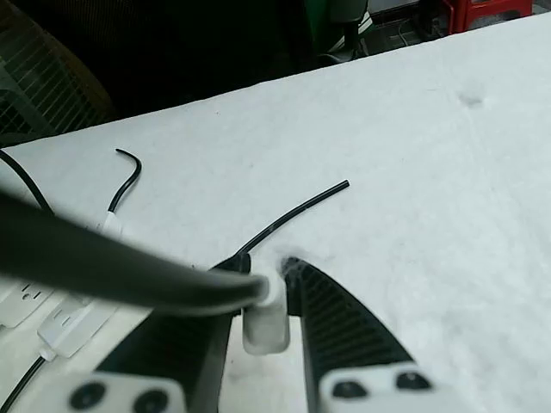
- shallower of the point at 61,308 and the white plug located at 264,327: the white plug located at 264,327
- distance from camera to the point at 399,241: 25.1 cm
- proximity winner the point at 427,62 vs the point at 256,362: the point at 256,362
- the point at 251,321 z distance from camera: 11.8 cm
- nearest pick (the point at 539,260, the point at 263,95): the point at 539,260
- Euclidean the white plug located at 264,327–the point at 61,308: 21.2 cm
- estimated 3D distance, the point at 263,95 to the point at 256,362: 29.2 cm
